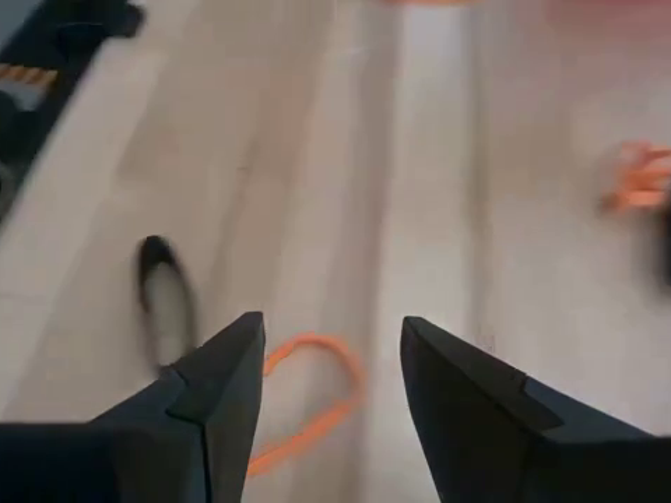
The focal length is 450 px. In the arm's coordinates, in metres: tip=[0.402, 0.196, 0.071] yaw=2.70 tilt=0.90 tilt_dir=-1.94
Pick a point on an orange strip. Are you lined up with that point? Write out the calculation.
Orange strip: pixel (294, 446)
Where the gripper would land if lowered vertically: (340, 403)
Error right in the picture ≈ -0.017 m
Error up in the picture ≈ -0.016 m
Picture right, in the arm's axes = (cos(yaw), sin(yaw)) = (cos(2.70), sin(2.70)) = (-0.904, 0.427)
Picture up, in the arm's axes = (-sin(yaw), cos(yaw)) = (-0.427, -0.904)
Move = error right * picture right + error up * picture up = -0.017 * (-0.904, 0.427) + (-0.016) * (-0.427, -0.904) = (0.022, 0.007) m
New position = tip + move = (0.402, 0.196) + (0.022, 0.007) = (0.424, 0.203) m
Length of the move = sqrt(0.022^2 + 0.007^2) = 0.023 m
Lined up (within 0.02 m)? 0.023 >= 0.02, so no
